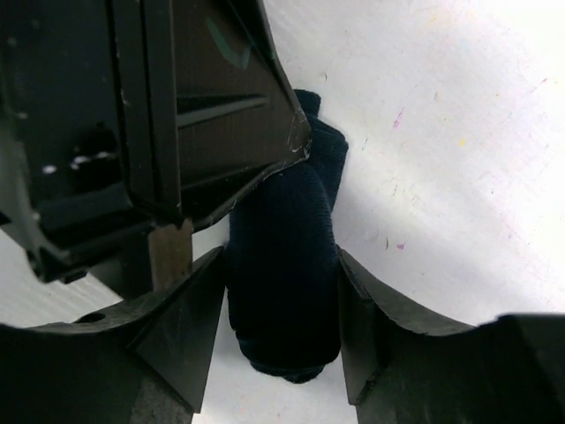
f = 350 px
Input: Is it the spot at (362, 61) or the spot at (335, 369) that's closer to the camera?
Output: The spot at (362, 61).
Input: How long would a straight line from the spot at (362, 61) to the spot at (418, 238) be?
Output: 3.2 inches.
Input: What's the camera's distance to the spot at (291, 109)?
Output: 4.6 inches.
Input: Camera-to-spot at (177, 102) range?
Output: 3.0 inches.
